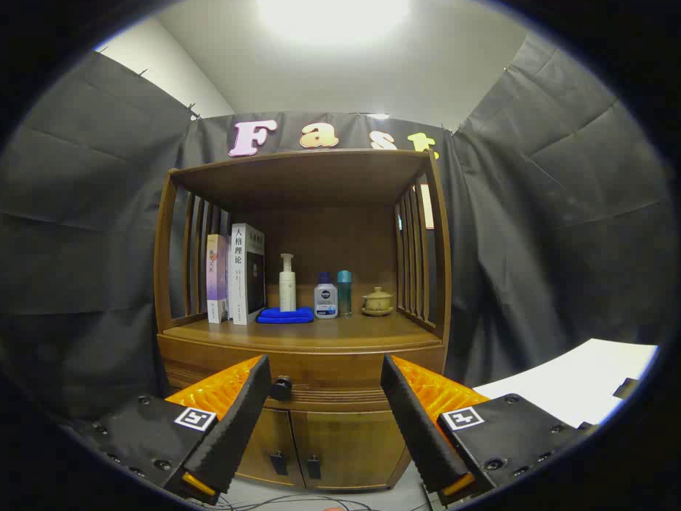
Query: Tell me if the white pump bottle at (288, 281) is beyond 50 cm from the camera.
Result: yep
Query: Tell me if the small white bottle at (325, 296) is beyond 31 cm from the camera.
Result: yep
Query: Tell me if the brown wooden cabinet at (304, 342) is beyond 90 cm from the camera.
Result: nope
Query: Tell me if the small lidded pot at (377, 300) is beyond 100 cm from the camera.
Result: nope
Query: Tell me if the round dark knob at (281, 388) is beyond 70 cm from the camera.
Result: nope
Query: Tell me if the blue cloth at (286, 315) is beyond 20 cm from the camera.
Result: yep
